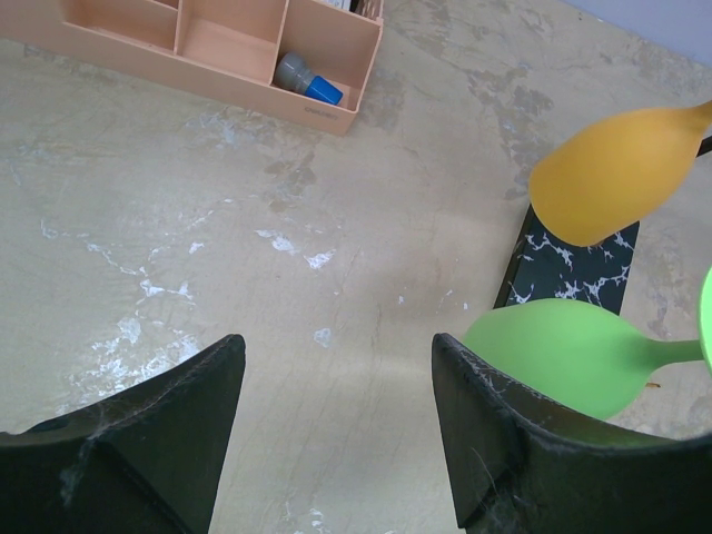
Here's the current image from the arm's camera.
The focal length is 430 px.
Question: How far is the spot at pixel (424, 48) from me, looking through this camera?
Answer: 19.9 inches

Question: Is the gap between the camera and the spot at pixel (70, 421) smaller than 2 inches? True or false?
Answer: false

Question: What is the depth value of the spot at pixel (466, 502)?
Answer: 4.1 inches

Question: which is deeper the spot at pixel (50, 325) or the spot at pixel (217, 107)
Answer: the spot at pixel (217, 107)

Question: How far off is the spot at pixel (152, 372) from whoever took this picture?
Answer: 13.2 inches

Question: Please estimate how far the spot at pixel (70, 421) lies from the spot at pixel (50, 325).
Answer: 11.9 inches

